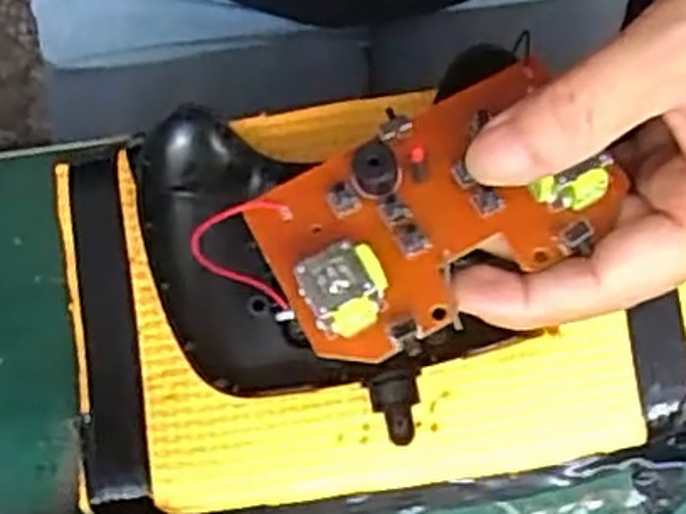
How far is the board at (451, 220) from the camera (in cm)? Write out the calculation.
Opposite edges: (307, 339), (618, 165)
True span ≈ 9.1 cm
Span in pixels = √((618 - 307)² + (339 - 165)²) = 356 px
Focal length ≈ 990 px
Depth = focal length × true span / span in pixels = 990 × 9.1 / 356 = 25.3 cm
